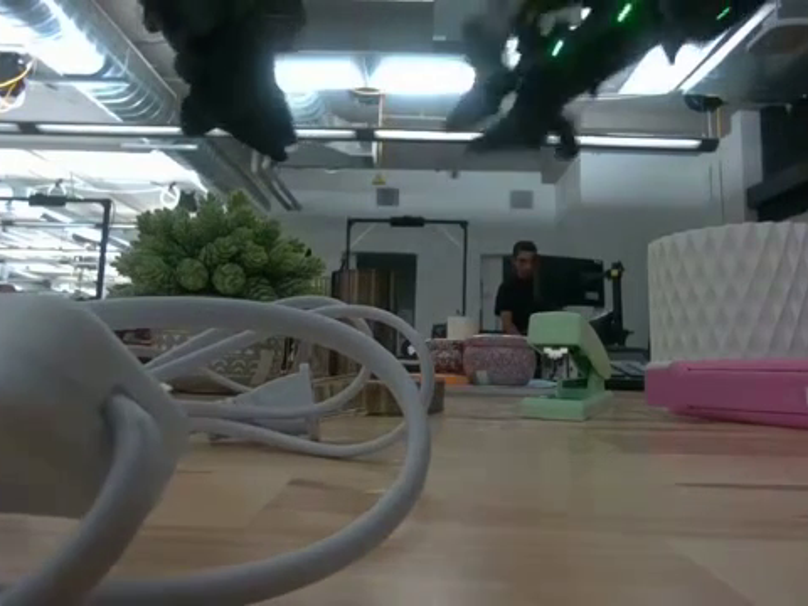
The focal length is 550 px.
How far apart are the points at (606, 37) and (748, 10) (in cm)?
12.3
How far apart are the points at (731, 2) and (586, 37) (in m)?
0.108
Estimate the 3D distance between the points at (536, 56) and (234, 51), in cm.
26.9
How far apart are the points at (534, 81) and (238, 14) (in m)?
0.262
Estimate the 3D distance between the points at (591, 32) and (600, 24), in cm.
0.9
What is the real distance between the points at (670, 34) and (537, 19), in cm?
12.4
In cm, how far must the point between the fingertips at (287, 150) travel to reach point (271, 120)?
2.8
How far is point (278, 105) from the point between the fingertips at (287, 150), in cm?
3.5
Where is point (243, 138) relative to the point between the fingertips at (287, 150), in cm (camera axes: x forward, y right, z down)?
0.8, -3.7, -1.2
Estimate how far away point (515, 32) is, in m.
0.532
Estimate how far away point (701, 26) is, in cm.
45.8
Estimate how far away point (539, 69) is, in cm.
49.4
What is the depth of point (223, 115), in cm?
43.1
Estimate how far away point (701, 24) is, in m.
0.456
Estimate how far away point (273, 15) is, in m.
0.432
